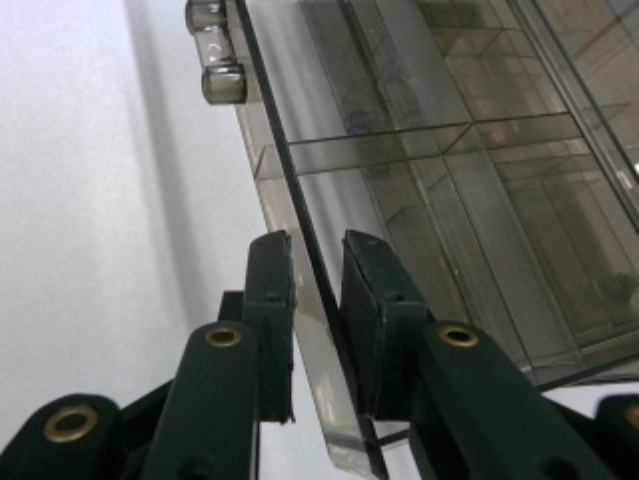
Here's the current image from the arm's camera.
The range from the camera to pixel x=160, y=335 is 16.2 centimetres.
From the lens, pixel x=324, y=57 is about 24.3 centimetres away.
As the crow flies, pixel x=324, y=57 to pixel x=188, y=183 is 11.1 centimetres.
